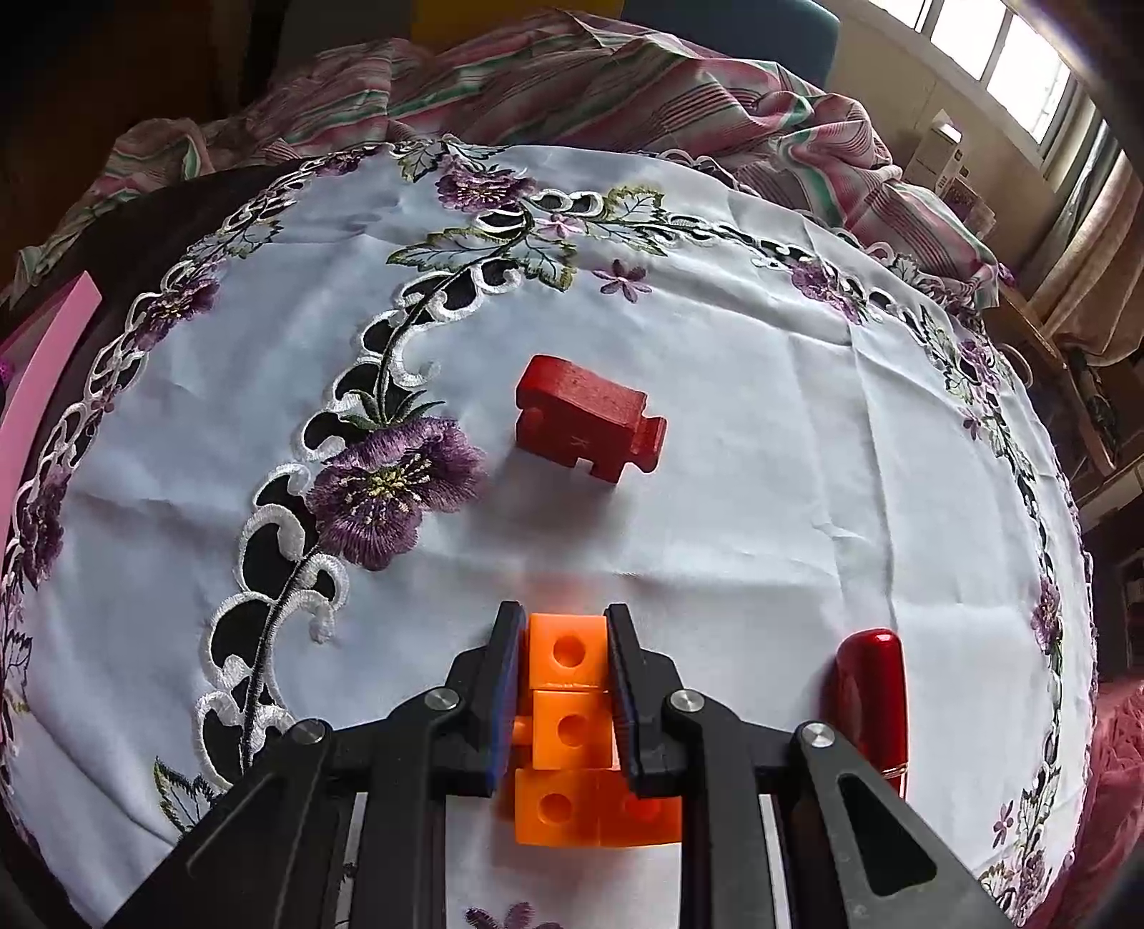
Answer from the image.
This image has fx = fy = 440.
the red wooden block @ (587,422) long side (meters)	0.046
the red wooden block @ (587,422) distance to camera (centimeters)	12.6
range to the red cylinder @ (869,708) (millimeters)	103
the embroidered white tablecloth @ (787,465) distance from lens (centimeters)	16.2
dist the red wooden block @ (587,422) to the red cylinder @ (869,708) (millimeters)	129
